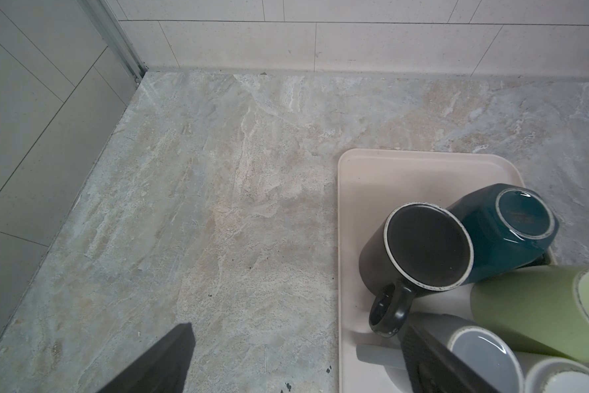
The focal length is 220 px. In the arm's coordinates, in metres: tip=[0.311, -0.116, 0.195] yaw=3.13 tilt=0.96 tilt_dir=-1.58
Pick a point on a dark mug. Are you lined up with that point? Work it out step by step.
Dark mug: at (507, 218)
Going straight down, the gripper lands at: (300, 330)
Offset right in the image ≈ 0.179 m
Offset up in the image ≈ 0.079 m
Image right, in the arm's axes = (cos(yaw), sin(yaw)) = (cos(3.13), sin(3.13)) = (-1.000, 0.012)
Image up, in the arm's axes = (-sin(yaw), cos(yaw)) = (-0.012, -1.000)
Move = offset right * image right + offset up * image up = 0.179 * (-1.000, 0.012) + 0.079 * (-0.012, -1.000) = (-0.180, -0.077) m
Goal = tip + move = (0.311, -0.116) + (-0.180, -0.077) = (0.131, -0.193) m
Length of the move = sqrt((-0.180)^2 + (-0.077)^2) = 0.196 m
Lined up (within 0.02 m)? 0.196 >= 0.02, so no
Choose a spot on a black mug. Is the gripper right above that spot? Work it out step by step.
Black mug: at (417, 254)
Going straight down, the gripper lands at: (300, 330)
Offset right in the image ≈ 0.103 m
Offset up in the image ≈ 0.054 m
Image right, in the arm's axes = (cos(yaw), sin(yaw)) = (cos(3.13), sin(3.13)) = (-1.000, 0.012)
Image up, in the arm's axes = (-sin(yaw), cos(yaw)) = (-0.012, -1.000)
Move = offset right * image right + offset up * image up = 0.103 * (-1.000, 0.012) + 0.054 * (-0.012, -1.000) = (-0.104, -0.053) m
Goal = tip + move = (0.311, -0.116) + (-0.104, -0.053) = (0.207, -0.169) m
Length of the move = sqrt((-0.104)^2 + (-0.053)^2) = 0.117 m
Lined up (within 0.02 m)? 0.117 >= 0.02, so no
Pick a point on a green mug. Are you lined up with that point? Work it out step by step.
Green mug: at (554, 311)
Going straight down, the gripper lands at: (300, 330)
Offset right in the image ≈ 0.208 m
Offset up in the image ≈ 0.012 m
Image right, in the arm's axes = (cos(yaw), sin(yaw)) = (cos(3.13), sin(3.13)) = (-1.000, 0.012)
Image up, in the arm's axes = (-sin(yaw), cos(yaw)) = (-0.012, -1.000)
Move = offset right * image right + offset up * image up = 0.208 * (-1.000, 0.012) + 0.012 * (-0.012, -1.000) = (-0.208, -0.010) m
Goal = tip + move = (0.311, -0.116) + (-0.208, -0.010) = (0.103, -0.126) m
Length of the move = sqrt((-0.208)^2 + (-0.010)^2) = 0.208 m
Lined up (within 0.02 m)? 0.208 >= 0.02, so no
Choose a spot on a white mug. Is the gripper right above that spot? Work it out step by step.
White mug: at (551, 374)
Going straight down, the gripper lands at: (300, 330)
Offset right in the image ≈ 0.199 m
Offset up in the image ≈ -0.029 m
Image right, in the arm's axes = (cos(yaw), sin(yaw)) = (cos(3.13), sin(3.13)) = (-1.000, 0.012)
Image up, in the arm's axes = (-sin(yaw), cos(yaw)) = (-0.012, -1.000)
Move = offset right * image right + offset up * image up = 0.199 * (-1.000, 0.012) + (-0.029) * (-0.012, -1.000) = (-0.199, 0.031) m
Goal = tip + move = (0.311, -0.116) + (-0.199, 0.031) = (0.112, -0.085) m
Length of the move = sqrt((-0.199)^2 + 0.031^2) = 0.201 m
Lined up (within 0.02 m)? 0.201 >= 0.02, so no
